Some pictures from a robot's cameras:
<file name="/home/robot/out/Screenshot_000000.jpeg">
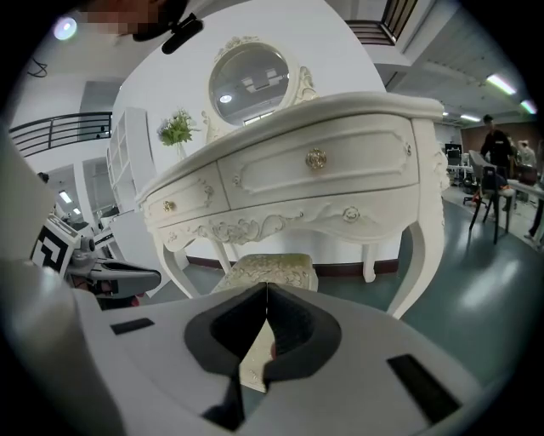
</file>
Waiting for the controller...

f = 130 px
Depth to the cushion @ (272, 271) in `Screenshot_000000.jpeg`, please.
It's 32.3 centimetres away.
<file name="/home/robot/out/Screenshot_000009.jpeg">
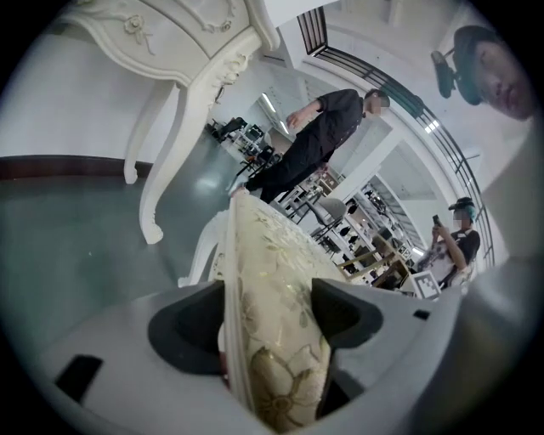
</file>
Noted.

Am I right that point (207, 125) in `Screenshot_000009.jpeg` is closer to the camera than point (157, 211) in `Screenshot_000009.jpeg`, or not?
No.
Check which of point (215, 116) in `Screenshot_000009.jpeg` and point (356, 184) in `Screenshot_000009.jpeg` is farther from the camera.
That's point (215, 116) in `Screenshot_000009.jpeg`.
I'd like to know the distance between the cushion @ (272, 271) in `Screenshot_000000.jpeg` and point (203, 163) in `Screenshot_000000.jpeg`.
The distance is about 31.2 centimetres.
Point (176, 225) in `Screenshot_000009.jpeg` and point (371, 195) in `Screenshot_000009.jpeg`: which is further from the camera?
Point (371, 195) in `Screenshot_000009.jpeg` is further away.
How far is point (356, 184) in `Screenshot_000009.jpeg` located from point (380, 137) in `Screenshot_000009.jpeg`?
roughly 148.9 centimetres
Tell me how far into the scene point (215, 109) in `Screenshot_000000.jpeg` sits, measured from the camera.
Point (215, 109) in `Screenshot_000000.jpeg` sits about 54.8 centimetres away.
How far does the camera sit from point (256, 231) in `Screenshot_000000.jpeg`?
Estimated at 27.5 centimetres.
